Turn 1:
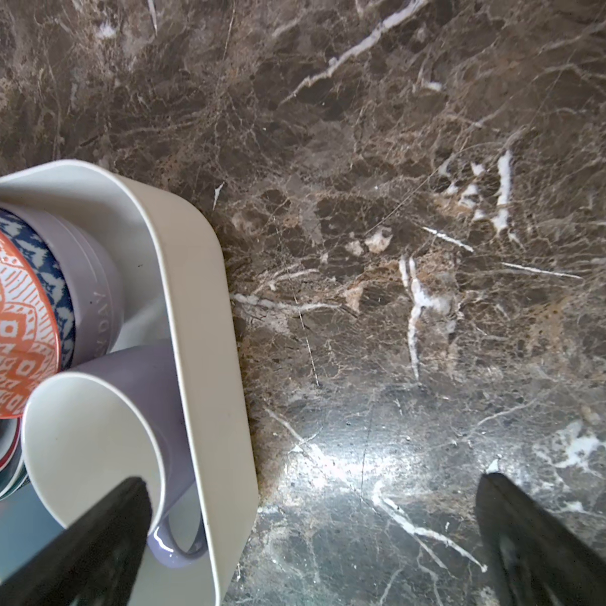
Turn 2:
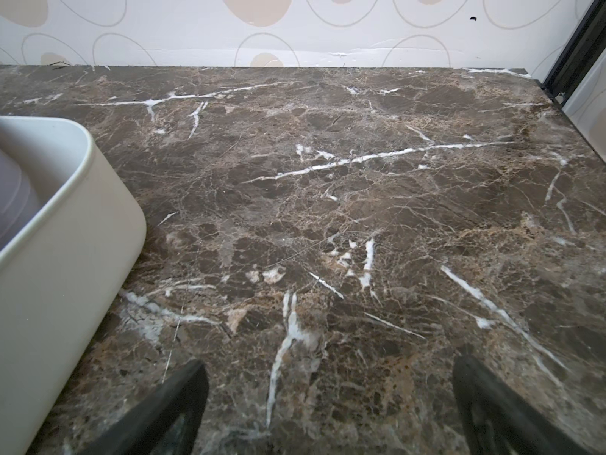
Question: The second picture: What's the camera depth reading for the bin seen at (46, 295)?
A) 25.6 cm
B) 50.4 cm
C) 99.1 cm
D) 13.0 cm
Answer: D

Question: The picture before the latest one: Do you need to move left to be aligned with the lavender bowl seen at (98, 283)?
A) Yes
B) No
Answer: A

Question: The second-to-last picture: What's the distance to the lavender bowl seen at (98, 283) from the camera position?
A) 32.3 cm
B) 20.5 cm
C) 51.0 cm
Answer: B

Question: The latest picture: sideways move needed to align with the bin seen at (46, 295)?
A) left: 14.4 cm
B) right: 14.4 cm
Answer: A

